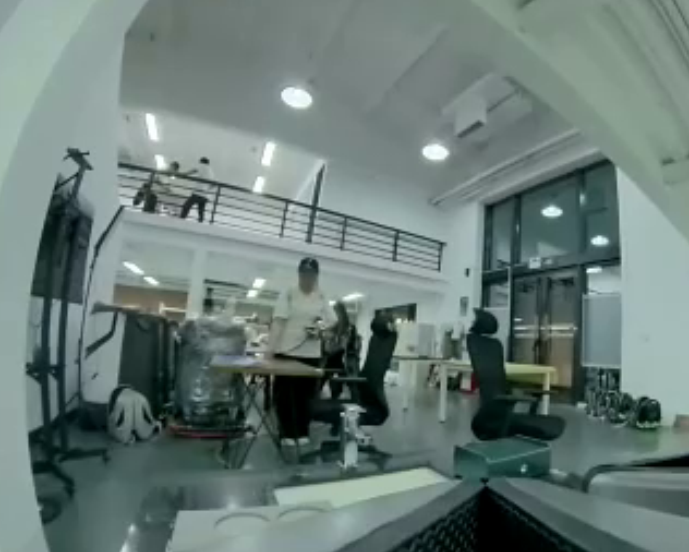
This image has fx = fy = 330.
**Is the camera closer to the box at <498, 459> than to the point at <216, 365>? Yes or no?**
Yes

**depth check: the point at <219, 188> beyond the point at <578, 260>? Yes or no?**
Yes

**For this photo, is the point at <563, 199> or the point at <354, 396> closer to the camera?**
The point at <354, 396>

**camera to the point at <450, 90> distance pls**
5.62 m

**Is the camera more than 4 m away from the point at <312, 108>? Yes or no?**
Yes

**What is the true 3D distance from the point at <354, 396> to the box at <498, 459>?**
1.80 m

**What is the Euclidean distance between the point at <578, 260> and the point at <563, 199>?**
1.48 m

